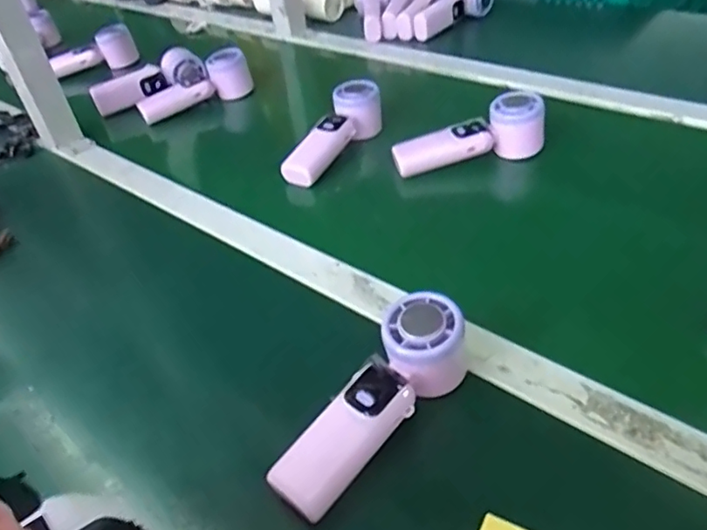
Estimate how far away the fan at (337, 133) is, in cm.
69.4
